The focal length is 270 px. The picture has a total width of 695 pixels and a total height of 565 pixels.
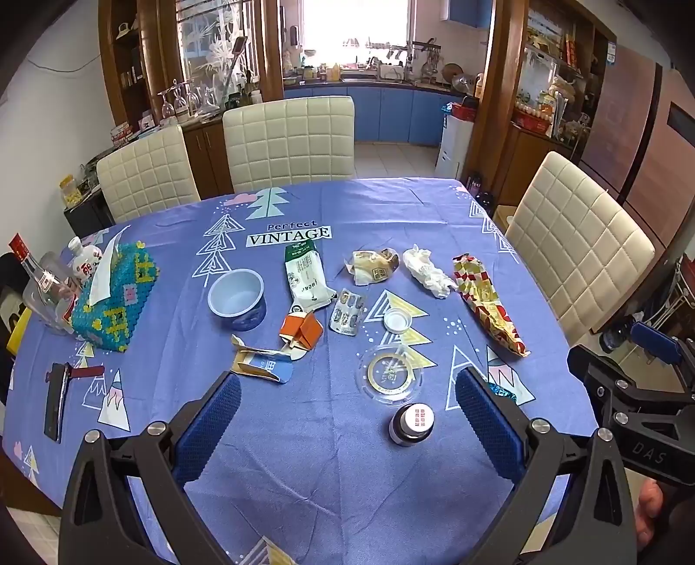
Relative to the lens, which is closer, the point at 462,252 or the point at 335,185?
the point at 462,252

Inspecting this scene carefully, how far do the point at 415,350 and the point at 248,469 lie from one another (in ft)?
0.883

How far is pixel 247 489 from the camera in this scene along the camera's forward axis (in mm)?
236

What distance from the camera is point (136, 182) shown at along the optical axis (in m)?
0.660

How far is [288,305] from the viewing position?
15.91 inches

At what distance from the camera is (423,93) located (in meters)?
2.315

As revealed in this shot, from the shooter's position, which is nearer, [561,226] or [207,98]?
[561,226]

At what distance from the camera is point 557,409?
0.282 meters

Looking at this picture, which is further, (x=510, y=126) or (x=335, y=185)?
(x=510, y=126)

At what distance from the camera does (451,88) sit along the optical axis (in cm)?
247.2

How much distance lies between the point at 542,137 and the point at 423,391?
6.441ft

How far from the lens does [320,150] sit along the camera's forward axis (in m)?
0.713

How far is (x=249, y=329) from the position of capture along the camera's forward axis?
0.375 meters

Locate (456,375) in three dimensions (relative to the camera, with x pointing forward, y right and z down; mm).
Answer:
(332, 148, 109)

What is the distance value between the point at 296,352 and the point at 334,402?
87 millimetres

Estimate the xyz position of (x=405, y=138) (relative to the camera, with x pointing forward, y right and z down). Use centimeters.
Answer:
(278.4, 69.6, -190.2)

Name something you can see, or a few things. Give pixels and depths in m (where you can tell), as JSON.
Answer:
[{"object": "blue cup", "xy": [238, 298], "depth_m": 0.403}, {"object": "red-gold snack wrapper", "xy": [486, 299], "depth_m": 0.396}, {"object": "blister pack", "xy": [346, 312], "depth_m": 0.393}, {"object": "white cap", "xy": [398, 321], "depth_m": 0.384}, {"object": "small dark bottle", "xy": [411, 424], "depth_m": 0.232}, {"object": "phone", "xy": [57, 399]}]

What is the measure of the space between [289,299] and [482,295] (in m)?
0.312
